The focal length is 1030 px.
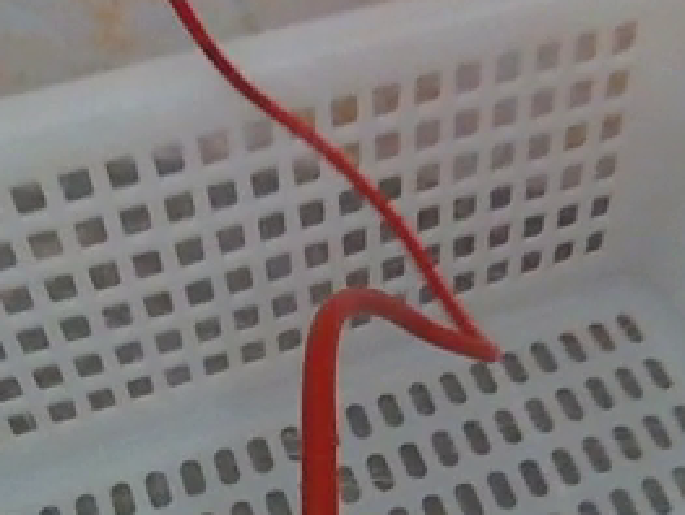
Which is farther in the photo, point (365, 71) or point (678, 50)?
point (678, 50)

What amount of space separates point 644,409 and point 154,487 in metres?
0.135

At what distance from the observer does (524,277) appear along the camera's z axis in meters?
0.298

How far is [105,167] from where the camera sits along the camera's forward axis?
0.223 metres

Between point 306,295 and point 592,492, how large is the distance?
9.2 cm

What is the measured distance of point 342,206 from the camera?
259mm

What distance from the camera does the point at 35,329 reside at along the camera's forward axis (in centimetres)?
25.2

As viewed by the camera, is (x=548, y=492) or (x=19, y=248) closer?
(x=19, y=248)

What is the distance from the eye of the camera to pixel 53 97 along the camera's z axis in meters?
0.215

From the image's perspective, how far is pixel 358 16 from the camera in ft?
0.752

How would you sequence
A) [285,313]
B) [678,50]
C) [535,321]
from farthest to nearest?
1. [535,321]
2. [285,313]
3. [678,50]

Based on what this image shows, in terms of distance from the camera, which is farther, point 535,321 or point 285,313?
point 535,321

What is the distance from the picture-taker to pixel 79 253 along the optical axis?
0.235 m

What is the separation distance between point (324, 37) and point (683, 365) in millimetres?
145

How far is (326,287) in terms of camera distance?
0.274m

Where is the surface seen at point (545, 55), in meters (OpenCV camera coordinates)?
(0.049, -0.049, 0.247)

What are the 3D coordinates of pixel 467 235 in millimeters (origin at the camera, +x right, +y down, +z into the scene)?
(34, -6, 284)

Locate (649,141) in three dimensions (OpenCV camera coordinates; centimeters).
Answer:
(8.2, -3.1, 27.4)

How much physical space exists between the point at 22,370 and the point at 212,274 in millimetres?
53

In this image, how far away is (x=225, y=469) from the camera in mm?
275

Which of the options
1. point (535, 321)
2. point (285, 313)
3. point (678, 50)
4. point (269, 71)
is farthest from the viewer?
point (535, 321)

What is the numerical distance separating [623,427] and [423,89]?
0.112m

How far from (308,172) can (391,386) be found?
0.073 metres
